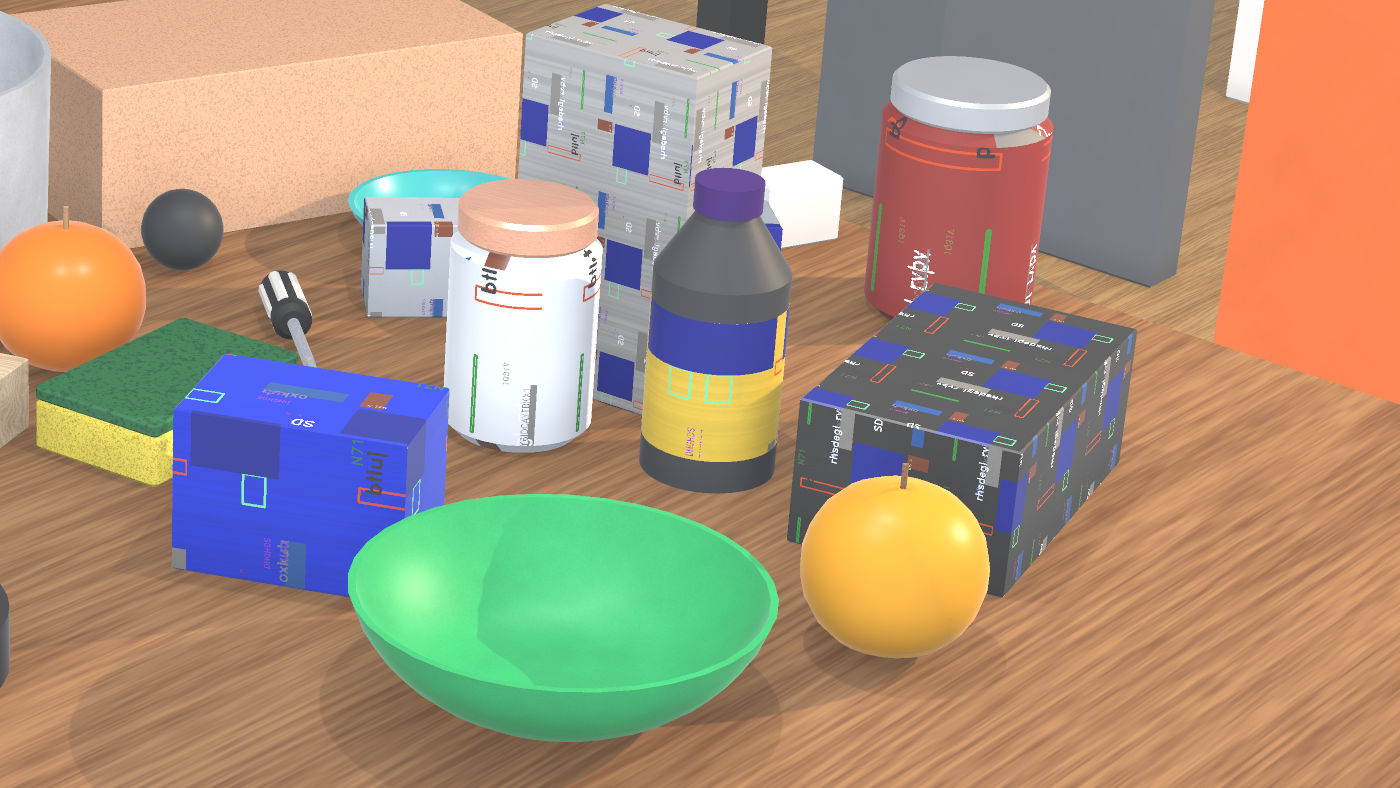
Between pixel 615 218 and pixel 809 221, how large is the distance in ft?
0.835

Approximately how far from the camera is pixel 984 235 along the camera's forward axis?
5.142 feet

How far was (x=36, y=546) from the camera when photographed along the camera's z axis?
1.315 m

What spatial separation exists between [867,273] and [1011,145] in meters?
0.107

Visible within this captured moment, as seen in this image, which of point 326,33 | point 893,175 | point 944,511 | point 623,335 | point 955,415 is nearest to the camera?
point 944,511

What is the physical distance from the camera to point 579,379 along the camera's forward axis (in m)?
1.426

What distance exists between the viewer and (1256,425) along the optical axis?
152.1 centimetres

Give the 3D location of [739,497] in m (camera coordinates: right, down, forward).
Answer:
(0.017, 0.045, 1.407)

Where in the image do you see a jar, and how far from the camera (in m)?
(522, 315), 1.399 m

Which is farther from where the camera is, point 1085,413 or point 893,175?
point 893,175

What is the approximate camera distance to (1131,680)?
1.280 meters

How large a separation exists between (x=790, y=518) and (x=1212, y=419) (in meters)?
0.259

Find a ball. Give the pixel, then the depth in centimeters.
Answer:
(182, 229), 157.3 centimeters

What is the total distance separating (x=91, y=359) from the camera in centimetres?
145.6

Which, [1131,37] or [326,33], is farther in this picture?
[1131,37]

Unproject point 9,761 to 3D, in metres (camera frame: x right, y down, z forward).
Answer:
(-0.246, 0.131, 1.160)

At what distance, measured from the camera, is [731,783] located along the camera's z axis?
1184 mm

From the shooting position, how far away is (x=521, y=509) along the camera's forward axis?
128.7cm

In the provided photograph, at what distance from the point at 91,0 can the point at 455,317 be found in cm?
66.1
